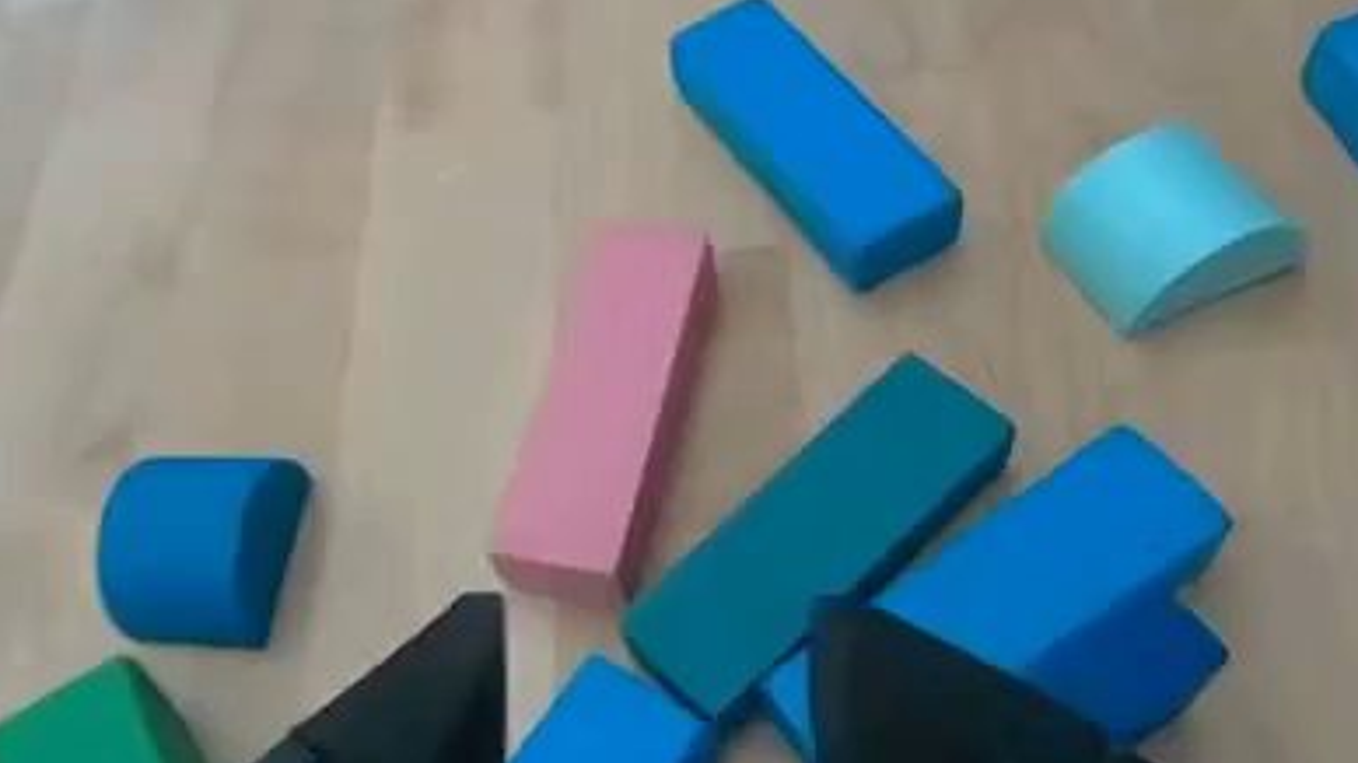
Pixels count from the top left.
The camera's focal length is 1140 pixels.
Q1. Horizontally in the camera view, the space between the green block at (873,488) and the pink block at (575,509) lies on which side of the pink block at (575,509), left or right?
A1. Right

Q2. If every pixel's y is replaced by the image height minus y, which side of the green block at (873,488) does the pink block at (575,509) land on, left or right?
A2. Left

